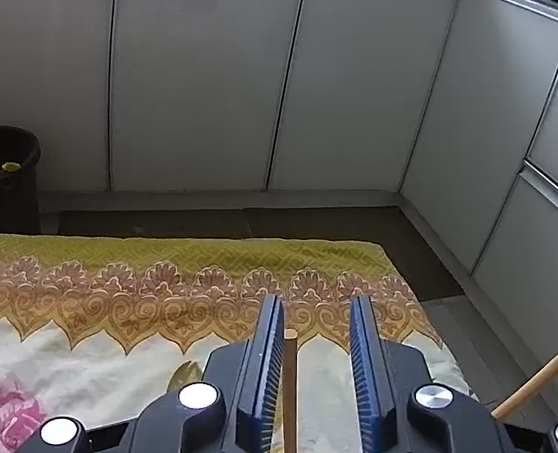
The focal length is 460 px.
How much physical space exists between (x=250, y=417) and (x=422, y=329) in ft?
1.655

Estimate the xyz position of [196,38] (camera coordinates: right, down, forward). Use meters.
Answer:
(-0.181, -0.397, 0.903)

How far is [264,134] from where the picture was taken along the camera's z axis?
1090 millimetres

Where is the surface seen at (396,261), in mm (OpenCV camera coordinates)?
(308, 93, 1174)

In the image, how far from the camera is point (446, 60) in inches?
41.67

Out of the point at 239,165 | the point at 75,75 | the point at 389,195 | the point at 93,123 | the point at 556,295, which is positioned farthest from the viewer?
the point at 389,195

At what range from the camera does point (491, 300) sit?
0.985 m

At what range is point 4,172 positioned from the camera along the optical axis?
0.706 m

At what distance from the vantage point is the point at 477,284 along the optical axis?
103.2 centimetres

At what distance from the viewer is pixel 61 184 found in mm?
1016

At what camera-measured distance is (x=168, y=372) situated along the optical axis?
43.9cm

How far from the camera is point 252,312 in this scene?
1.733 ft

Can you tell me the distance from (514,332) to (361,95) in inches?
26.67

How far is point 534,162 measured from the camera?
0.804 metres

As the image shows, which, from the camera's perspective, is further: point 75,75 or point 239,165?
point 239,165

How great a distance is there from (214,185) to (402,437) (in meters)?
1.092

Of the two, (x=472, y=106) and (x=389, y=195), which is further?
(x=389, y=195)

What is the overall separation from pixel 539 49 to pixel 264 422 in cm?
93.8

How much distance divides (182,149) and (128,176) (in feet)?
0.488

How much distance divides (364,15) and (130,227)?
0.761m

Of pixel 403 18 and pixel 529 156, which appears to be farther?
pixel 403 18

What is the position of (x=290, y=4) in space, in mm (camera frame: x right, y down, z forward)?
(17, -479, 907)

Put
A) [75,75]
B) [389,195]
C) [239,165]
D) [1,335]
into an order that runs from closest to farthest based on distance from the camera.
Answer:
[1,335]
[75,75]
[239,165]
[389,195]
